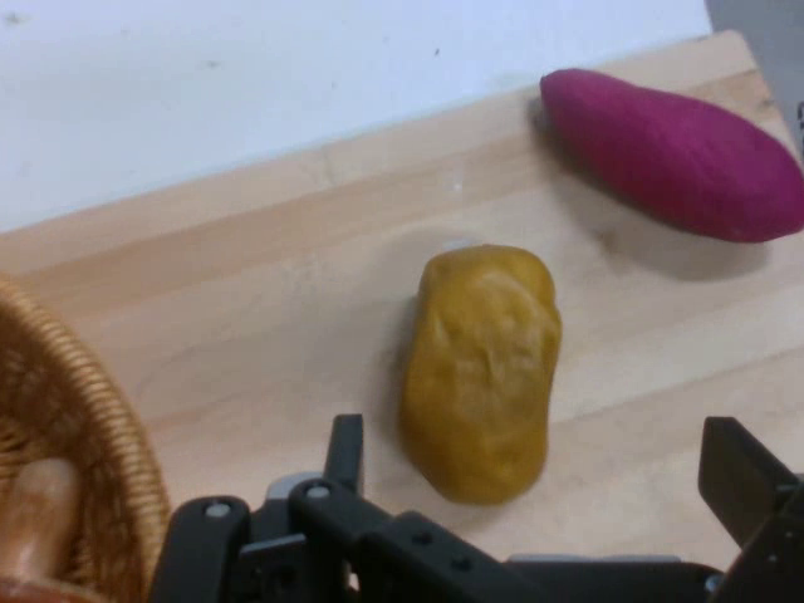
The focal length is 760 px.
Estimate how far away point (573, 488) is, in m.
0.296
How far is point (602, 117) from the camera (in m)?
0.310
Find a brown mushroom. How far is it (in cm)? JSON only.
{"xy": [38, 523], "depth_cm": 24.6}
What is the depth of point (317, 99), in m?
0.336
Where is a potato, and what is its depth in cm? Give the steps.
Pixel: (484, 369)
Opposite edges: (462, 503), (496, 245)
Size in pixels = sqrt((496 - 462)**2 + (503 - 245)**2) = 260 px
Actual size ~ 9.5 cm
Distance = focal length * actual size / size in pixels = 760 * 9.5 / 260 = 27.8 cm
